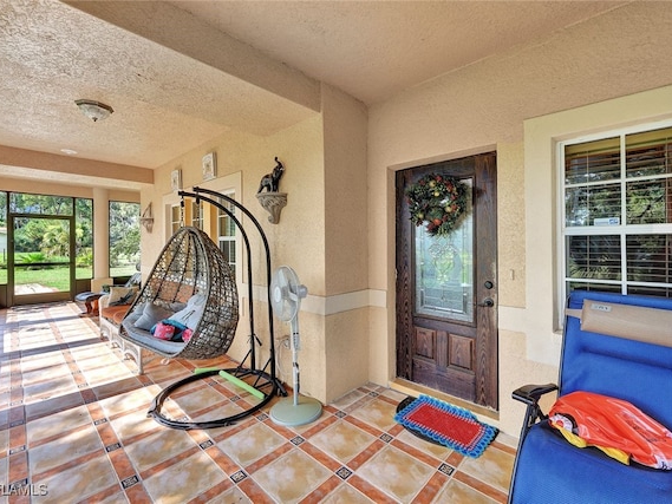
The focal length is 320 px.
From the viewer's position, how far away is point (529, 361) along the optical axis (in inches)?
87.2

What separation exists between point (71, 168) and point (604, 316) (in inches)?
265

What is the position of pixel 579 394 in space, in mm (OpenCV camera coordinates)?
(1293, 758, 1656)

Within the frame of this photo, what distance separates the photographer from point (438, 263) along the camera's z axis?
290 cm

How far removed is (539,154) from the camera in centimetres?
212

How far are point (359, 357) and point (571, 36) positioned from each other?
117 inches

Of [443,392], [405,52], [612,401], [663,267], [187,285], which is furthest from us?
[187,285]

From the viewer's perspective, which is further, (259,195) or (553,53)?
(259,195)

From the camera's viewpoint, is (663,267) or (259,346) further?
(259,346)

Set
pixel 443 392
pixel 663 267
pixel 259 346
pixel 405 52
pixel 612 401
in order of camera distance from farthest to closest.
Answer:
pixel 259 346 > pixel 443 392 > pixel 405 52 > pixel 663 267 > pixel 612 401

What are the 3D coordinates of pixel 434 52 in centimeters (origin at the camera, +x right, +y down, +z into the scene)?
(72, -146, 231)

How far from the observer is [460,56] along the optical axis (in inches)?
93.0

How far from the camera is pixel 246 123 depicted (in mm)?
3003

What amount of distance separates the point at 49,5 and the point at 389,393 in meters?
3.48

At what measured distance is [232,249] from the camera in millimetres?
4291

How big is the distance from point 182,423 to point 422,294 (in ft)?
7.47

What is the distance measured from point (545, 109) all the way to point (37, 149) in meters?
6.24

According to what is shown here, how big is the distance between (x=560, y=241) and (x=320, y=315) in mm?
1936

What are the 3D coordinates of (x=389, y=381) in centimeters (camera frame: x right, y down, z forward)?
(53, 127, 311)

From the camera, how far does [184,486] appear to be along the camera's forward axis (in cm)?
188

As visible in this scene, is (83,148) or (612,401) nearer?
(612,401)

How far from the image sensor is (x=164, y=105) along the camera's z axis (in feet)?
8.73

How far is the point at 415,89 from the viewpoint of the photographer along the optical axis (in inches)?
111
